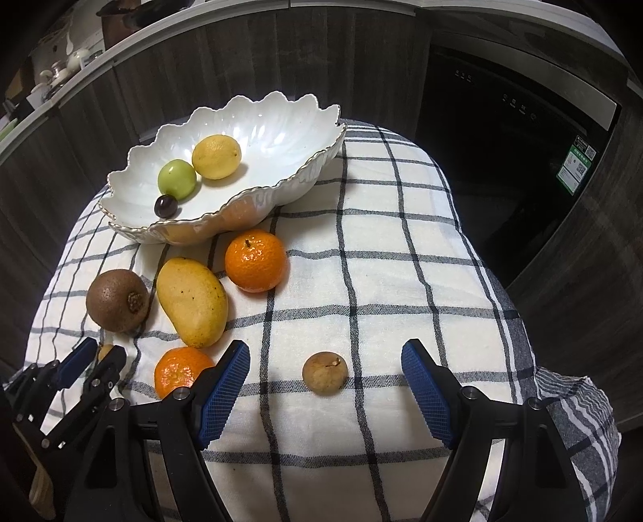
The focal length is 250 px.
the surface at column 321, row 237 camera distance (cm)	21.8
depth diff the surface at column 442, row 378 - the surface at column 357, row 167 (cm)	-20.1
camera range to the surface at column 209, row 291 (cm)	15.8
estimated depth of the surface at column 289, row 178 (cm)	17.1
